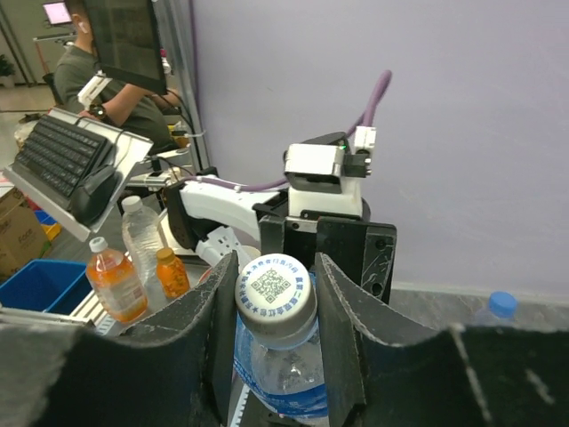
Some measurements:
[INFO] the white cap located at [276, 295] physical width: 28 mm.
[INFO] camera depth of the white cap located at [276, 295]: 125 mm.
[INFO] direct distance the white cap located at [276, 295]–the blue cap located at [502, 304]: 463 mm.
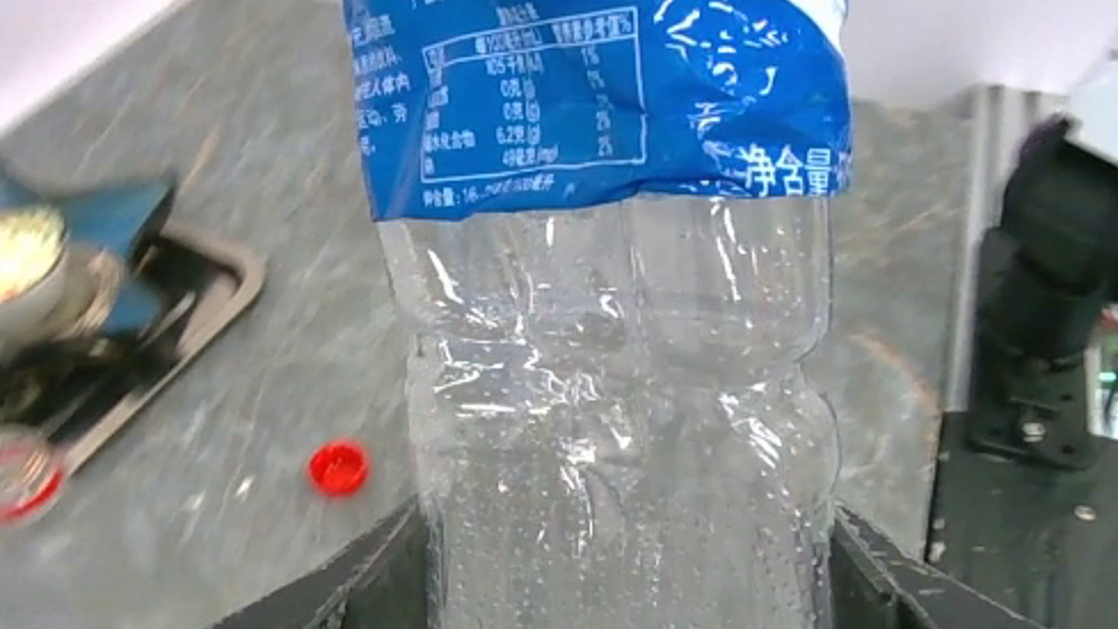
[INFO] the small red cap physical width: 30 mm.
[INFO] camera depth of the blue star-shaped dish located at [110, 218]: 565 mm.
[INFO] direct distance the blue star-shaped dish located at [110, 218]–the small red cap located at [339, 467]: 248 mm.
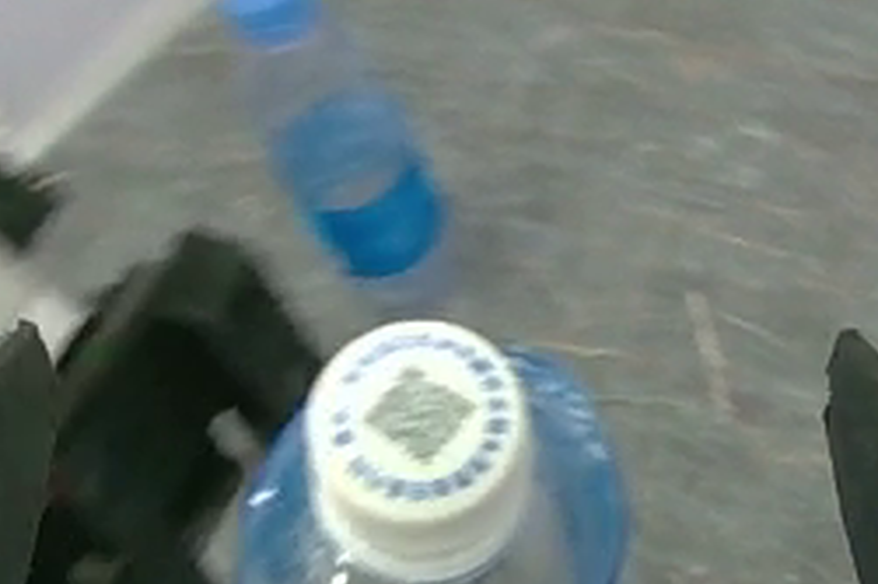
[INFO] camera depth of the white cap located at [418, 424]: 188 mm.
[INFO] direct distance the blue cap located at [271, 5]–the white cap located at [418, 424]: 343 mm.
